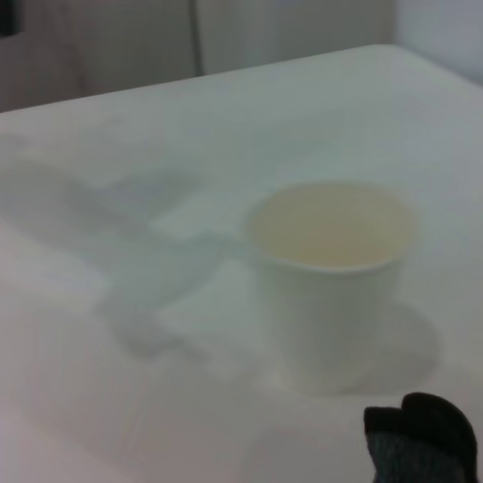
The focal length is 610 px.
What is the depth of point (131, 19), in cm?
157.6
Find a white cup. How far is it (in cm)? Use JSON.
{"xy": [329, 244], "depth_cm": 30.3}
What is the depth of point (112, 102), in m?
0.615
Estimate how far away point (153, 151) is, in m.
0.525
